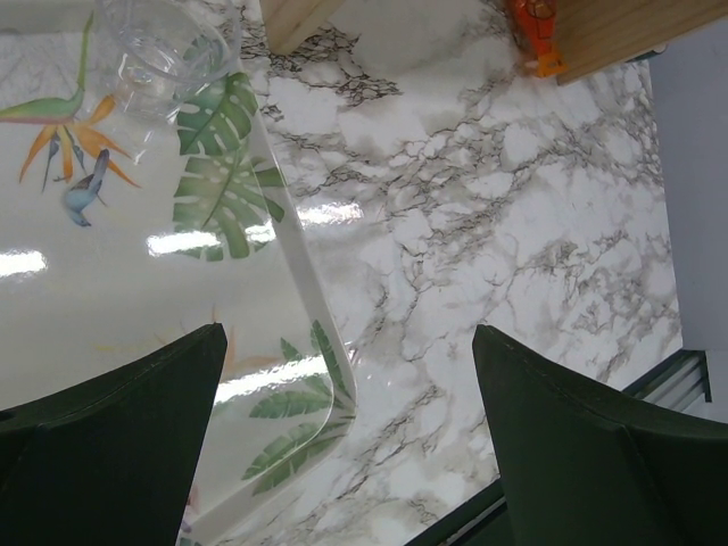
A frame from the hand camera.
how far is the cup away from the gripper tips
=> Right now, the cup is 22.4 centimeters from the gripper tips.
What is the forward (approach-axis) distance from the jaw tips to the leaf-printed tray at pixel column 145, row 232?
=> The gripper's remaining advance to be level with the leaf-printed tray is 10.3 centimeters.
For the leaf-printed tray, what's the left/right correction for the gripper?
=> In the left-right direction, the leaf-printed tray is displaced from the claw by 12.2 centimeters left.
